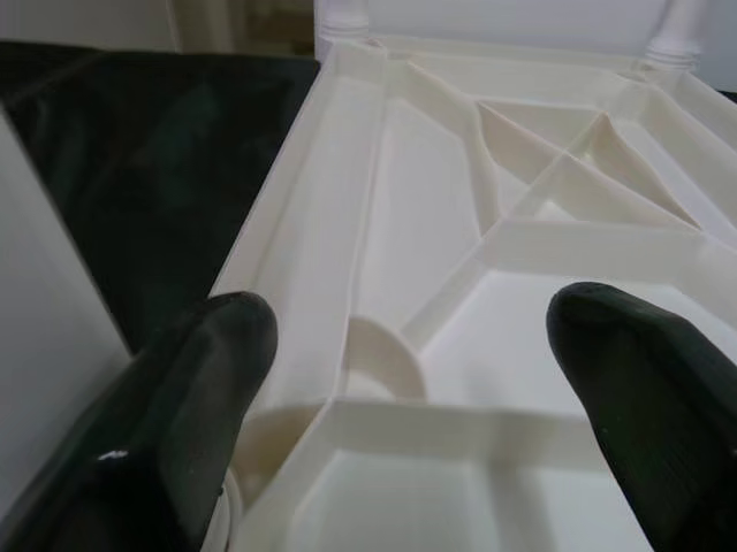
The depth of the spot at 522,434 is 15 centimetres.
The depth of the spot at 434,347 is 21 centimetres.
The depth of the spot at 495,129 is 33 centimetres.
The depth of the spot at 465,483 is 15 centimetres.
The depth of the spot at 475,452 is 16 centimetres.
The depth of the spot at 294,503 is 14 centimetres.
